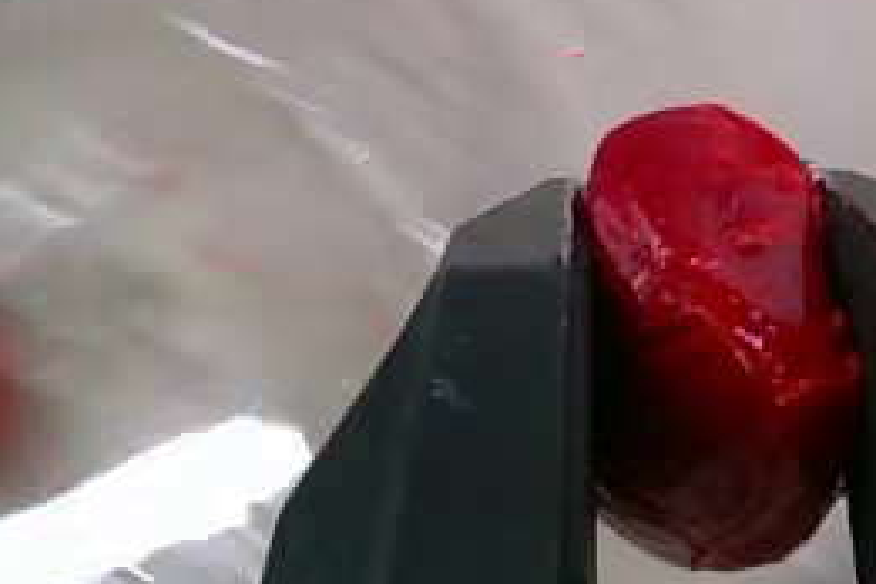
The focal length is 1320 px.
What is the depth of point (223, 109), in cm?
32.1
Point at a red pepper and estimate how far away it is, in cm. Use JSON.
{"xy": [730, 370], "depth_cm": 8.0}
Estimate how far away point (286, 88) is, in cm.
32.2
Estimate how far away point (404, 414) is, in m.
0.068
